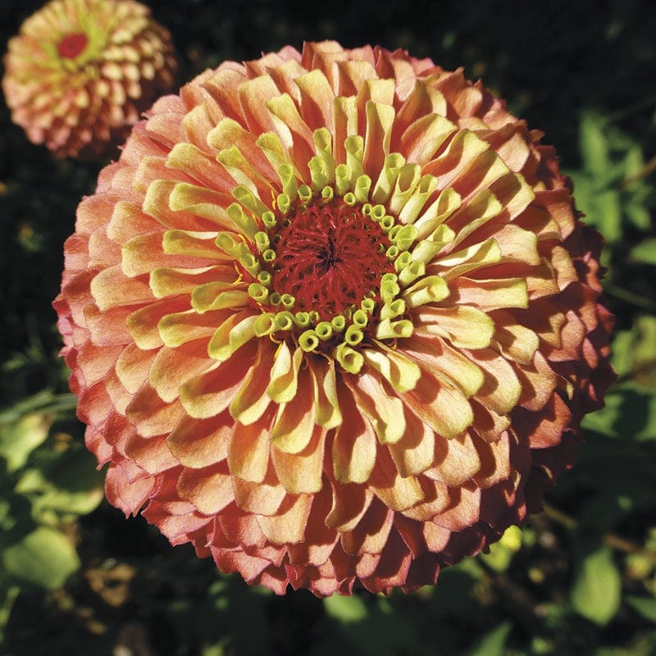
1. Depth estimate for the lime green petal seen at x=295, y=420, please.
approximately 12.0 centimetres
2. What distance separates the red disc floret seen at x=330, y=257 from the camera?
approximately 13.1 centimetres
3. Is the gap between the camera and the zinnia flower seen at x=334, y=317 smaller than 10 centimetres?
no
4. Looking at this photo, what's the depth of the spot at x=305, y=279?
approximately 13.0 centimetres
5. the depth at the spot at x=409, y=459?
approximately 11.7 centimetres
